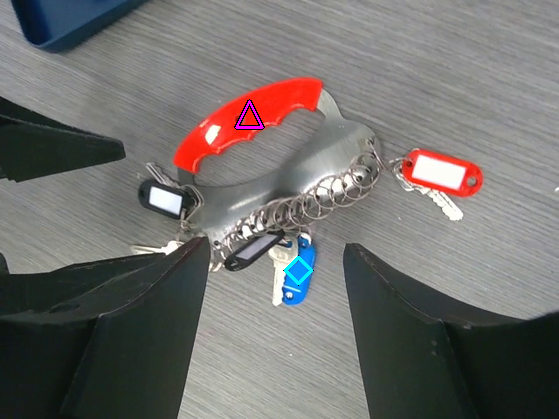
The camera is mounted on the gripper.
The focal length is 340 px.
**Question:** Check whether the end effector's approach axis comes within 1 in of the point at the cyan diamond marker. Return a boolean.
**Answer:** False

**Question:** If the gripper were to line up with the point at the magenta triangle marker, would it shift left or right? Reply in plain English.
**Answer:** That's left.

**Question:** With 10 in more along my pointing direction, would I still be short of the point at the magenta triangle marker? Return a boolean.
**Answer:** False

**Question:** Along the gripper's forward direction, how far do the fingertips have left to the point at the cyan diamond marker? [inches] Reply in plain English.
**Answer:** The point at the cyan diamond marker: 1.4 in.

